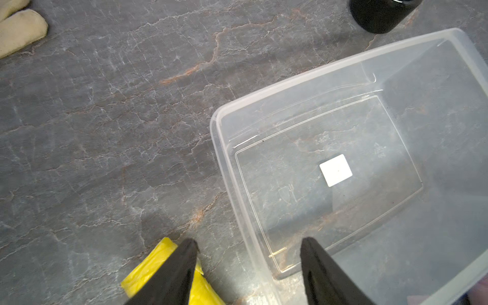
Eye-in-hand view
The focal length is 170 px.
(1) To slide the yellow plastic roll @ <204, 289> away from the white sticker @ <336, 170>, which way do I push it, left or right, from the camera's view?
Solution: Left
(2) Reading the image from right to left, which do you come to first, the white sticker @ <336, 170> or the yellow plastic roll @ <204, 289>?
Solution: The white sticker
(3) Suppose a depth-based mist overlay is applied to the picture. Which of the yellow plastic roll @ <204, 289> or the white sticker @ <336, 170> would be hidden less by the mist?
Solution: The yellow plastic roll
